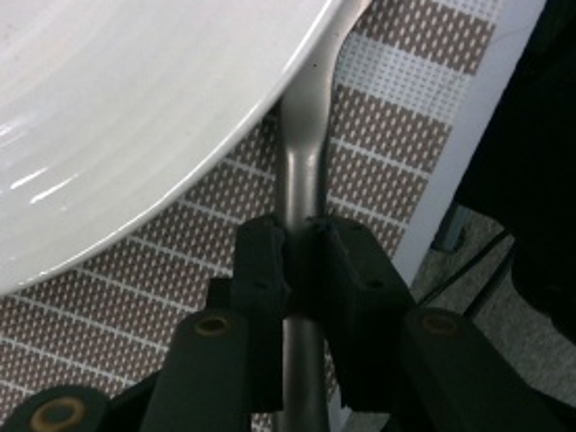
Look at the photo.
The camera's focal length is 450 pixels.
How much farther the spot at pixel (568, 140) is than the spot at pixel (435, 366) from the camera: 11.7 cm.
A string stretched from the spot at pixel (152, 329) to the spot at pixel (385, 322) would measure 6.6 cm.
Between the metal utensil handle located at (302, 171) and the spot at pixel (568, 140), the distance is 13.8 cm.
